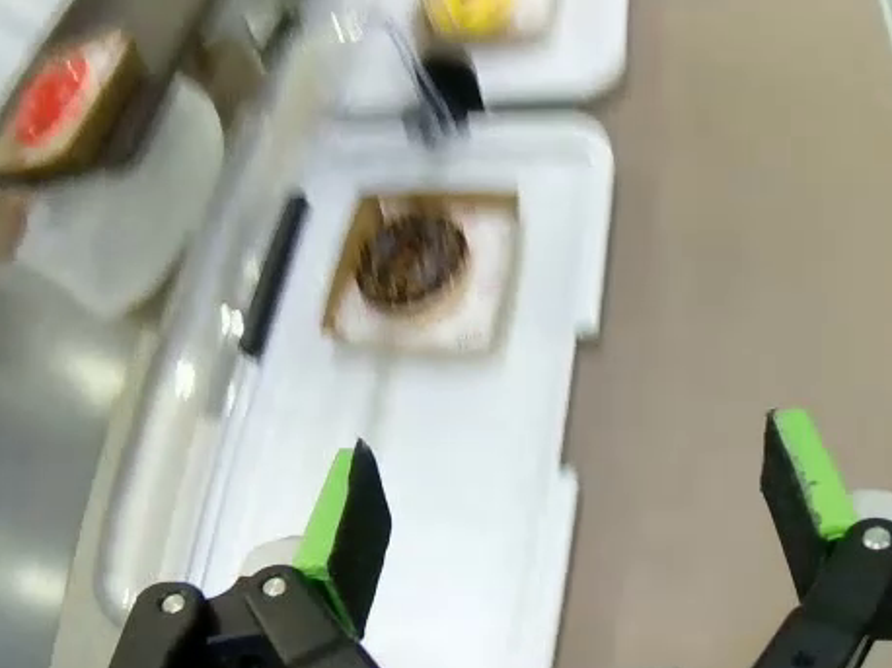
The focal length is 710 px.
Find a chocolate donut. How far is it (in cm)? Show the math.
Pixel: (408, 258)
Opposite edges: (363, 293), (460, 228)
Size in pixels = √((460 − 363)² + (293 − 228)²) = 117 px
Real size ≈ 9.0 cm
Depth = focal length × real size ÷ size in pixels = 710 × 9.0 ÷ 117 = 54.6 cm
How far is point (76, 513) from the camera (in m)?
1.573
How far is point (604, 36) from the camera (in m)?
0.626
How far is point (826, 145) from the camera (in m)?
0.537
